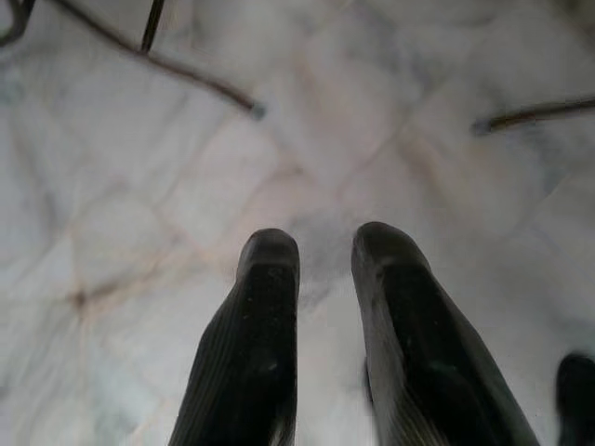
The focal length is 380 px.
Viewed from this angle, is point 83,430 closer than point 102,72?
Yes

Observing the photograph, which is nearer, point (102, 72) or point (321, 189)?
point (321, 189)

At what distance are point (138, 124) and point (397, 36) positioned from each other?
591mm

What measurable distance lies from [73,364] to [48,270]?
0.647ft

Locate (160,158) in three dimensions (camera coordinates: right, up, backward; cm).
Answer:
(-28.6, 13.7, -78.0)

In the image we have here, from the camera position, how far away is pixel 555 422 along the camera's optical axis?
581mm

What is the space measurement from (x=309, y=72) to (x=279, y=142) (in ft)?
0.58

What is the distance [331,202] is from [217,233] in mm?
223

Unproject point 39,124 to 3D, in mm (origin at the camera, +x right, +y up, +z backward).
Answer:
(-572, 220, -828)

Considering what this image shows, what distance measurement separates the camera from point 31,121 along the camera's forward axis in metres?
0.83

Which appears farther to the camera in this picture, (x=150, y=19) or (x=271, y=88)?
(x=271, y=88)

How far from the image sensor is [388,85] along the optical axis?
2.595 feet

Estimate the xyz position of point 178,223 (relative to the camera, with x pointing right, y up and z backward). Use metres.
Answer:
(-0.233, 0.001, -0.735)

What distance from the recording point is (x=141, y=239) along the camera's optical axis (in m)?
0.74

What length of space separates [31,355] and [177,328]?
29.4 centimetres

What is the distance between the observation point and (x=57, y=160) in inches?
31.86

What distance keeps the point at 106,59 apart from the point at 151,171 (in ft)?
0.98

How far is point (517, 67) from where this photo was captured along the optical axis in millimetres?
804

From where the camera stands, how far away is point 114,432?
66.2 cm

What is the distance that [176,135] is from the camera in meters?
0.79

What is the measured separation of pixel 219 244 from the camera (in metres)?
0.71
